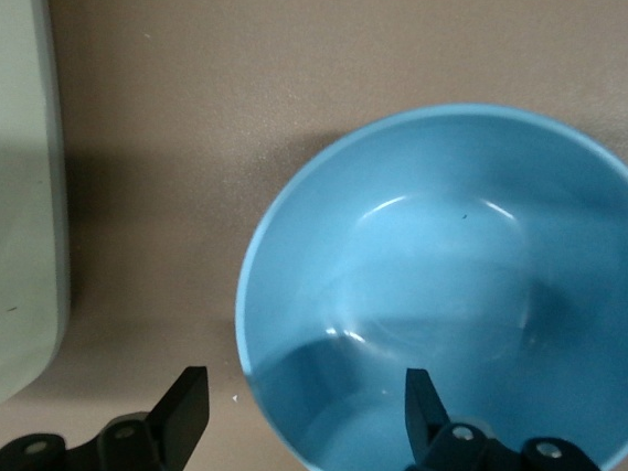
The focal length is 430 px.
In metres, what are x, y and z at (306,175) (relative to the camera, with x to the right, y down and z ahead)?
(-0.002, -0.019, 0.136)

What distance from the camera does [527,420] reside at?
6.15 inches

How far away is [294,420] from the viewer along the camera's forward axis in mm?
146

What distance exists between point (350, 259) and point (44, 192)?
11.8cm

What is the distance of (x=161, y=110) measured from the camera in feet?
0.597

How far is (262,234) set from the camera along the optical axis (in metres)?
0.134

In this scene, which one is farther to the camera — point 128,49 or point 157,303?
point 157,303

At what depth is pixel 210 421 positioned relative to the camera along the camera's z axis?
208mm

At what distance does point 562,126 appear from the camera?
0.116 meters

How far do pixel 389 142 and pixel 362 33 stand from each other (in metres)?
0.055

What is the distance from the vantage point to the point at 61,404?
0.215m

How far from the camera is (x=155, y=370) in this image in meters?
0.206

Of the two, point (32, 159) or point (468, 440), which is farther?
point (32, 159)

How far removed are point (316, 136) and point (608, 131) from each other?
0.116 meters

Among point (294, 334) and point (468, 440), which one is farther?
point (294, 334)

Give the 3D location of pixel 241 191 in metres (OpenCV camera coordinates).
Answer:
(-0.031, -0.019, 0.185)

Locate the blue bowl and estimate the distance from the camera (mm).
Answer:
(462, 290), 175 mm

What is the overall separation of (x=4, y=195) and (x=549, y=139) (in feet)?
0.565
